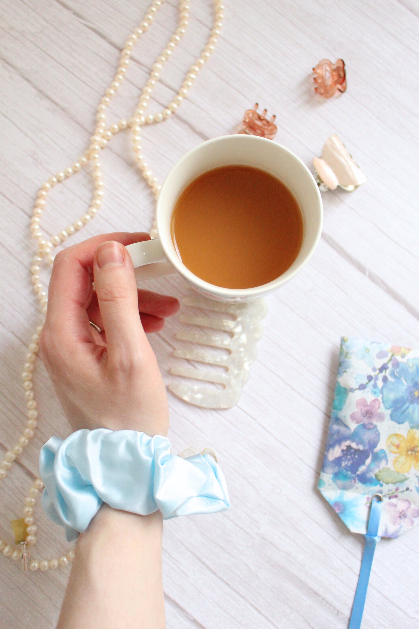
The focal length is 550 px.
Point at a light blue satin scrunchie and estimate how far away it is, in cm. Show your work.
Pixel: (124, 477)
Endpoints: (39, 472), (224, 481)
Size in pixels = √((224 − 39)² + (481 − 472)²) = 185 px
Real size ≈ 9.8 cm
Distance from the camera = focal length × real size ÷ size in pixels = 550 × 9.8 ÷ 185 = 29.1 cm
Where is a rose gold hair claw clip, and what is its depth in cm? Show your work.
Pixel: (337, 167)
Endpoints: (323, 144), (351, 191)
Size in pixels = √((351 − 323)² + (191 − 144)²) = 55 px
Real size ≈ 3.8 cm
Distance from the camera = focal length × real size ÷ size in pixels = 550 × 3.8 ÷ 55 = 38.0 cm
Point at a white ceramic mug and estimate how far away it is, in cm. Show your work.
Pixel: (206, 162)
Endpoints: (134, 265), (304, 165)
Size in pixels = √((304 − 134)² + (265 − 165)²) = 197 px
Real size ≈ 10.6 cm
Distance from the camera = focal length × real size ÷ size in pixels = 550 × 10.6 ÷ 197 = 29.6 cm
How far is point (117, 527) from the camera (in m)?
0.291
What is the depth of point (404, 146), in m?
0.391
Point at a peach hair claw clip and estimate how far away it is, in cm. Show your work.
Pixel: (258, 123)
Endpoints: (243, 116), (276, 132)
Size in pixels = √((276 − 243)² + (132 − 116)²) = 37 px
Real size ≈ 2.5 cm
Distance from the camera = focal length × real size ÷ size in pixels = 550 × 2.5 ÷ 37 = 37.2 cm
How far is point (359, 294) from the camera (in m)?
0.384
